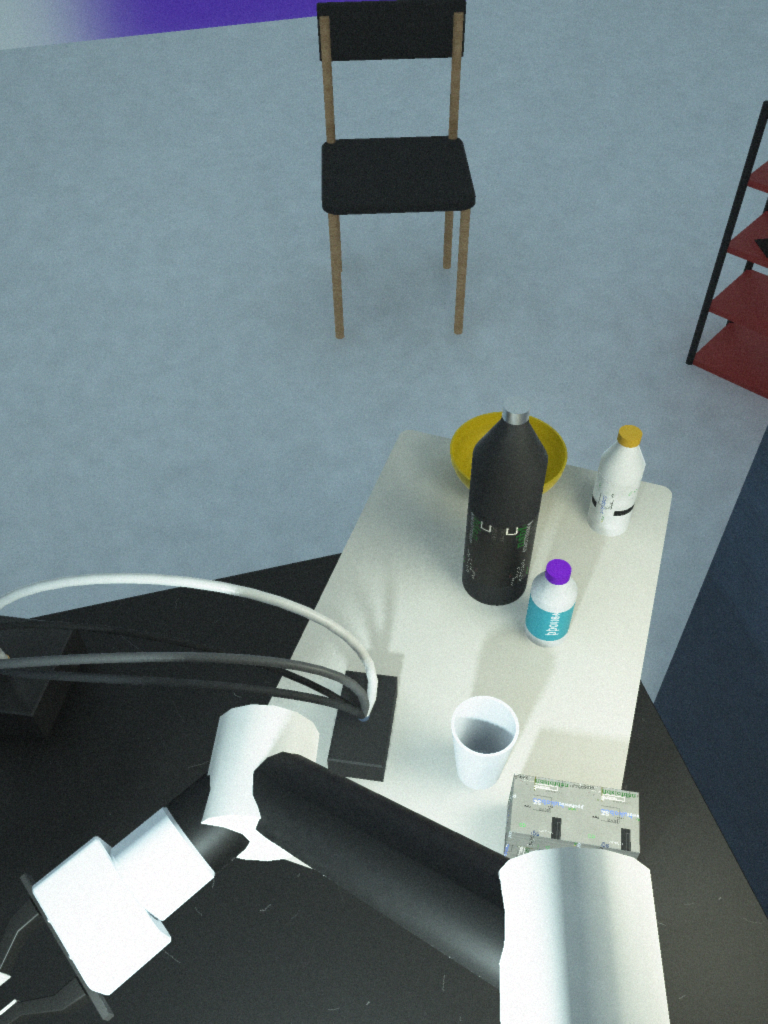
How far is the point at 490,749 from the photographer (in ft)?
3.387

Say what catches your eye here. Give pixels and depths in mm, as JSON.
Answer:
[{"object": "box", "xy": [570, 817], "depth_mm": 911}]

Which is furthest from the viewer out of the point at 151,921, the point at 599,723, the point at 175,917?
the point at 599,723

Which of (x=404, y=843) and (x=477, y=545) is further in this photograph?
(x=477, y=545)

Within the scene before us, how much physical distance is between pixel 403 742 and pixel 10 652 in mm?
484

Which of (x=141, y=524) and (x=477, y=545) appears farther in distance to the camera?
(x=141, y=524)

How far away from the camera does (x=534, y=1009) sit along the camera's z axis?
0.458 metres

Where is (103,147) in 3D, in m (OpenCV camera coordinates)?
(-1.185, -1.539, 3.771)

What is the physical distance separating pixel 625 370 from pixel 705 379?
237 mm

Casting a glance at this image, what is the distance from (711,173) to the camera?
3562mm

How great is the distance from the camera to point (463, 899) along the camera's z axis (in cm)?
53.2

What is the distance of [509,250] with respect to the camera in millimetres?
3195

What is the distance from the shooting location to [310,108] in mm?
4007

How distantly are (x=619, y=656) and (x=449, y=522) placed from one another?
0.307 metres

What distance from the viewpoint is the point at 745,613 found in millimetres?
1474

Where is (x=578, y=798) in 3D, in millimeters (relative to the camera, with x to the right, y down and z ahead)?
(201, 297, 925)

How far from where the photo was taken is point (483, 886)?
531 millimetres

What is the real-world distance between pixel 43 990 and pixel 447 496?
2.591 feet
